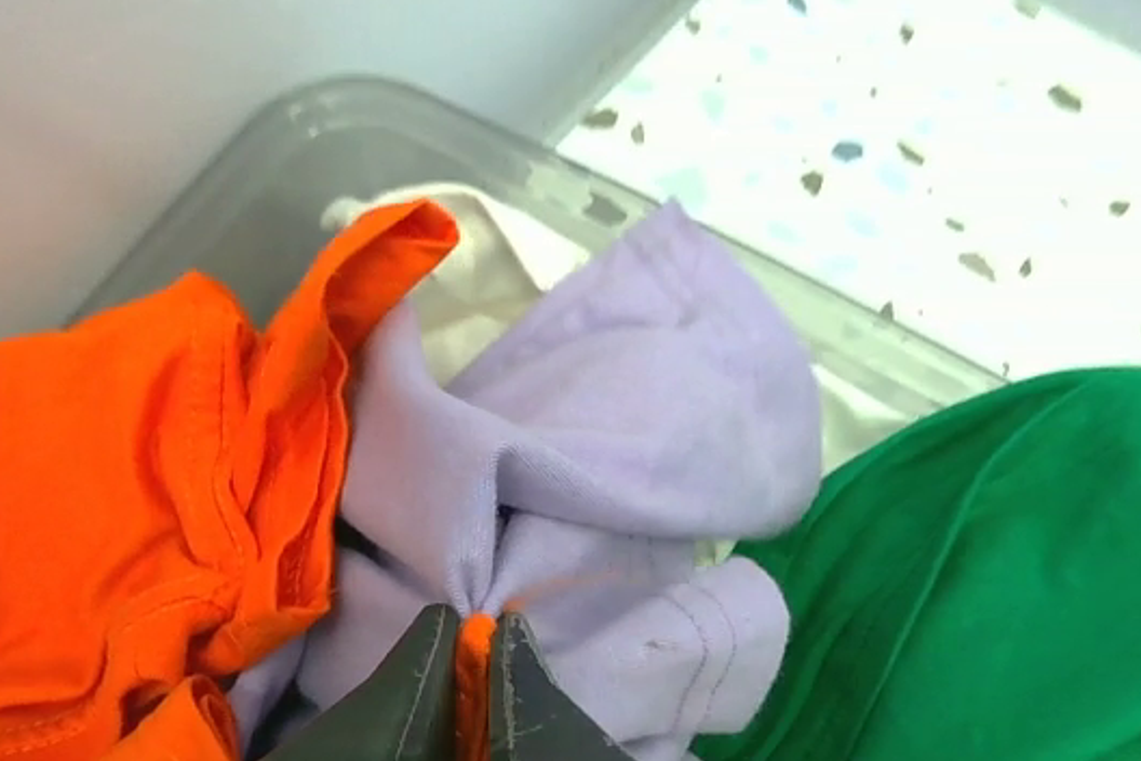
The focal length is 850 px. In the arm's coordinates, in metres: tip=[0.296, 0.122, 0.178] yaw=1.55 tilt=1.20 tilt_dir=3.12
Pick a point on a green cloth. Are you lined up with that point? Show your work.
Green cloth: pixel (990, 576)
Spot straight below the gripper: (492, 715)
Error right in the image ~ 0.132 m
Error up in the image ~ 0.025 m
Image right, in the arm's axes = (cos(yaw), sin(yaw)) = (cos(1.55), sin(1.55)) = (0.021, 1.000)
Image up, in the arm's axes = (-sin(yaw), cos(yaw)) = (-1.000, 0.021)
Move = error right * image right + error up * image up = 0.132 * (0.021, 1.000) + 0.025 * (-1.000, 0.021) = (-0.022, 0.133) m
Goal = tip + move = (0.296, 0.122) + (-0.022, 0.133) = (0.274, 0.255) m
Distance to move = sqrt((-0.022)**2 + 0.133**2) = 0.135 m
Lined up (within 0.02 m)? 0.135 >= 0.02, so no
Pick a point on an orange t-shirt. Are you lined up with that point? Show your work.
Orange t-shirt: pixel (102, 522)
Spot straight below the gripper: (492, 715)
Error right in the image ~ -0.100 m
Error up in the image ~ 0.038 m
Image right, in the arm's axes = (cos(yaw), sin(yaw)) = (cos(1.55), sin(1.55)) = (0.021, 1.000)
Image up, in the arm's axes = (-sin(yaw), cos(yaw)) = (-1.000, 0.021)
Move = error right * image right + error up * image up = -0.100 * (0.021, 1.000) + 0.038 * (-1.000, 0.021) = (-0.040, -0.099) m
Goal = tip + move = (0.296, 0.122) + (-0.040, -0.099) = (0.256, 0.023) m
Distance to move = sqrt((-0.040)**2 + (-0.099)**2) = 0.107 m
Lined up (within 0.02 m)? 0.107 >= 0.02, so no
